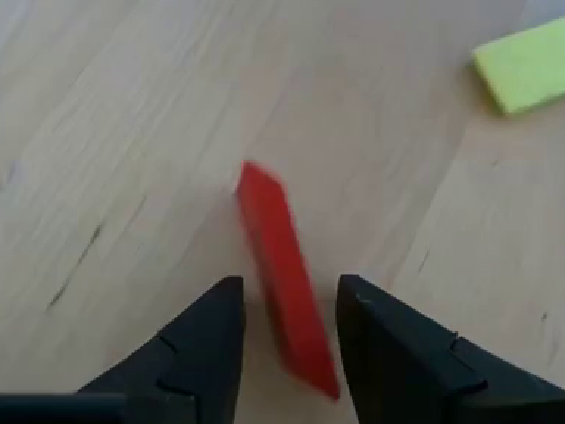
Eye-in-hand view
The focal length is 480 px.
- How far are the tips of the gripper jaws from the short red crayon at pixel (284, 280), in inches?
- 0.6 in
